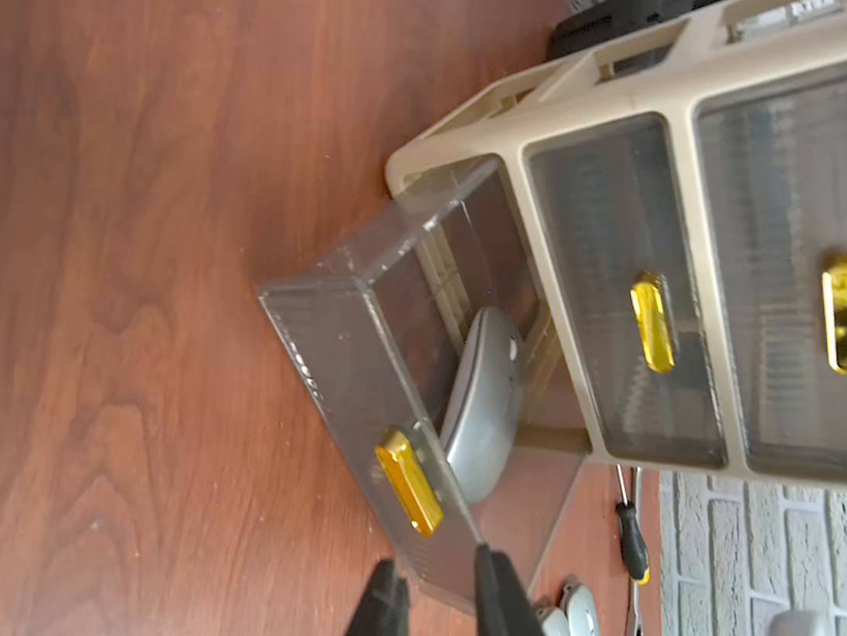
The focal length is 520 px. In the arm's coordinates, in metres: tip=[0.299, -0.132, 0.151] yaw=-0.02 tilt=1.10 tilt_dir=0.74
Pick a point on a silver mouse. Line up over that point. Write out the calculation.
Silver mouse: at (484, 409)
Where the gripper would land: (110, 487)
Gap right in the picture: about 0.173 m
Gap up in the picture: about 0.017 m
Picture right, in the arm's axes = (cos(yaw), sin(yaw)) = (cos(-0.02), sin(-0.02)) = (1.000, -0.020)
Picture up, in the arm's axes = (-sin(yaw), cos(yaw)) = (0.020, 1.000)
Move = gap right * picture right + gap up * picture up = 0.173 * (1.000, -0.020) + 0.017 * (0.020, 1.000) = (0.173, 0.014) m
New position = tip + move = (0.299, -0.132) + (0.173, 0.014) = (0.472, -0.118) m
Length of the move = sqrt(0.173^2 + 0.014^2) = 0.174 m
Lined up already (within 0.02 m)? 0.174 >= 0.02, so no
